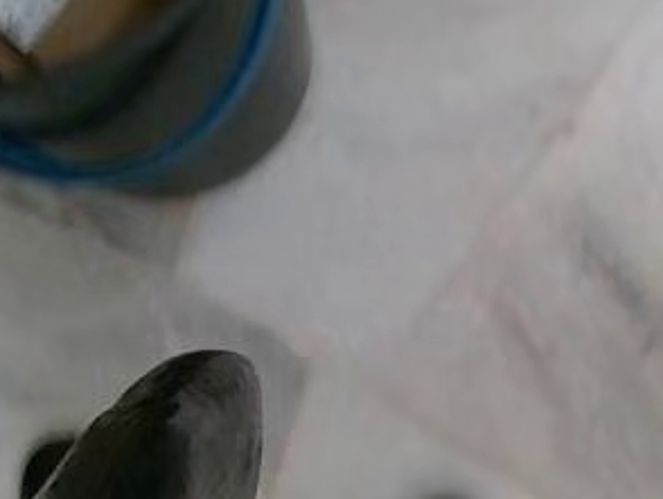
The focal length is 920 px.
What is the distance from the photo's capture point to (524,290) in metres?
0.666

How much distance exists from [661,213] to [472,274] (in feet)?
0.477

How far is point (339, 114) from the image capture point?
0.712 metres

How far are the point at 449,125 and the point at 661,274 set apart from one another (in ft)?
0.628

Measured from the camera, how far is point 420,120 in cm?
70.3

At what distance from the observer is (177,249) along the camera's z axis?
70.8 cm

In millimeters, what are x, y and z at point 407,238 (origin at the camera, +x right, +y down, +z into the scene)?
(56, -8, 685)

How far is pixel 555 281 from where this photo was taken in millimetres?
664

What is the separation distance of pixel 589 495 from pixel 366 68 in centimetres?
35.8

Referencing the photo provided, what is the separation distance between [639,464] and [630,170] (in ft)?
0.701

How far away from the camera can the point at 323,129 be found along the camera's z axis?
28.02 inches

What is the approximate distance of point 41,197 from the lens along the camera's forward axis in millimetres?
733

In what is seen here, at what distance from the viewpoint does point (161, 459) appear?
0.072 metres

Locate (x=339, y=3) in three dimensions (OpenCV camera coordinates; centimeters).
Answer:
(0.6, -19.2, 73.2)

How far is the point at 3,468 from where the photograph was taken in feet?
2.274

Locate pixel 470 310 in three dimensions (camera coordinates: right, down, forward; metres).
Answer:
(0.101, 0.045, 0.667)

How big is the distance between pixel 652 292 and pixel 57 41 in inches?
17.48

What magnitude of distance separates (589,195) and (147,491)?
643mm
